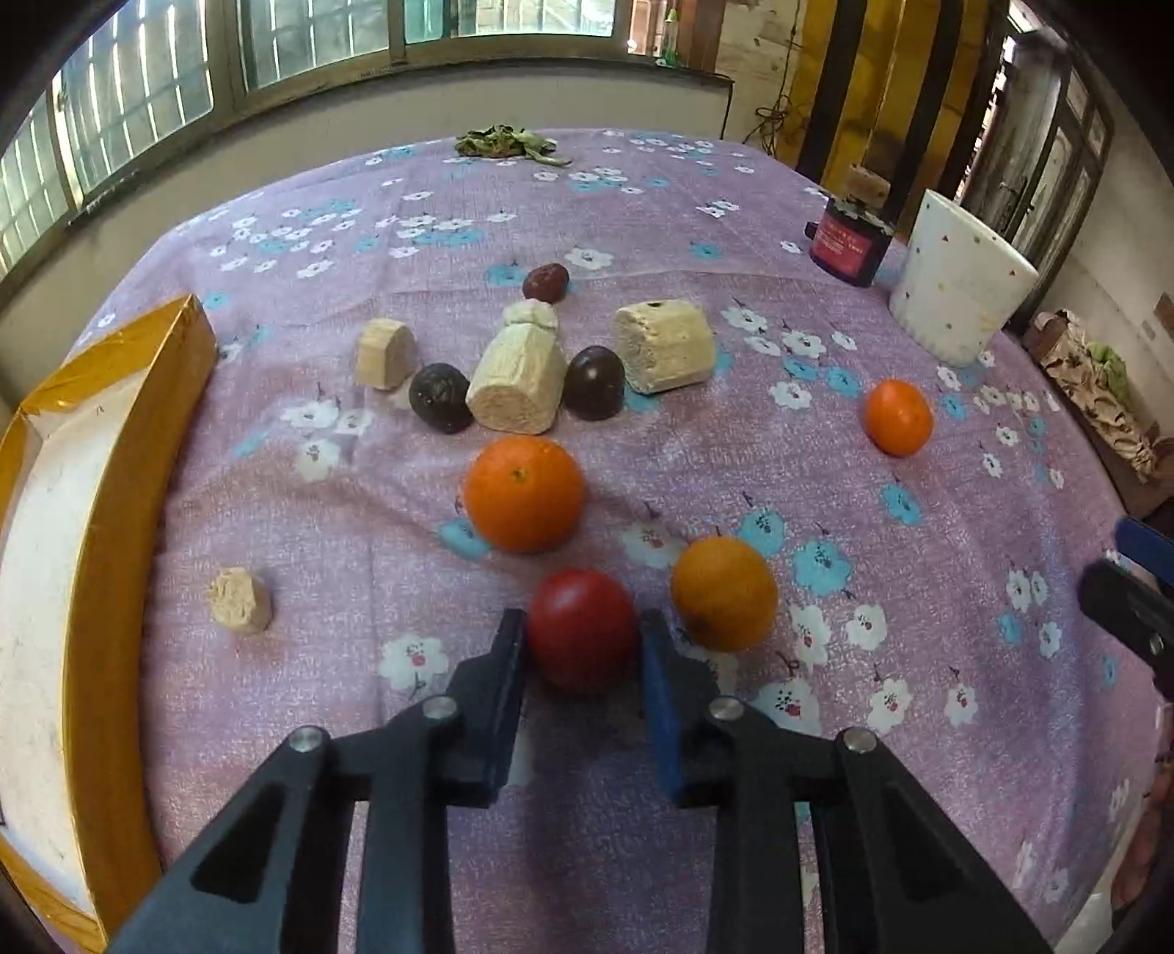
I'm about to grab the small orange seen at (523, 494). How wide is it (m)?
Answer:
around 0.035m
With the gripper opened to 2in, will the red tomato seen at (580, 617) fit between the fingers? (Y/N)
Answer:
Y
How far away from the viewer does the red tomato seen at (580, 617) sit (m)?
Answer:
around 0.104m
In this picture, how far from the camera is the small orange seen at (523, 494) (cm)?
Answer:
around 12.1cm
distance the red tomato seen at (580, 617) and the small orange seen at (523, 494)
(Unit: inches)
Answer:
around 1.5in
